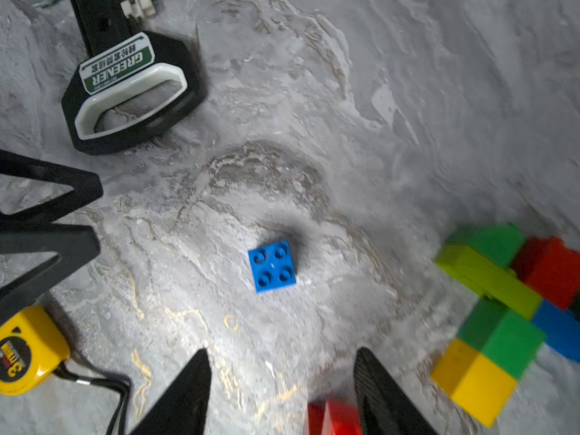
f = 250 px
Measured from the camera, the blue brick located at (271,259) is 0.193 m away.
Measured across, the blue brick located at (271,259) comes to 0.031 m.
